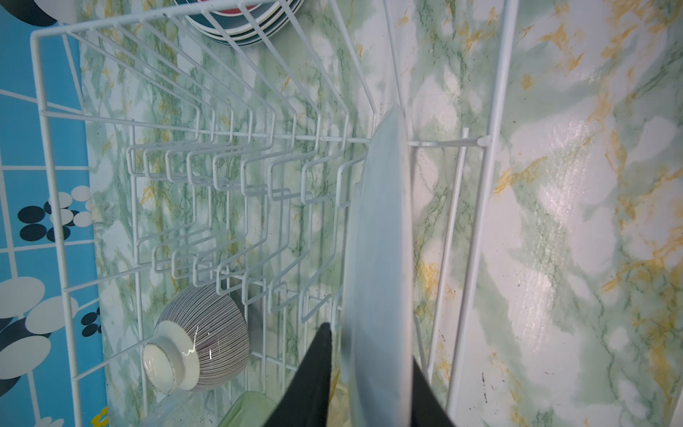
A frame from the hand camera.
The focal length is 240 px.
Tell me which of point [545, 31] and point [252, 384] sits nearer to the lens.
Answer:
Of point [545, 31] and point [252, 384], nearest the camera position is point [545, 31].
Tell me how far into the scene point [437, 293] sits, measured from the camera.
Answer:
The camera sees point [437, 293] at a depth of 22.2 cm.
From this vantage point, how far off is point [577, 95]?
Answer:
Point [577, 95] sits 17.3 cm from the camera.
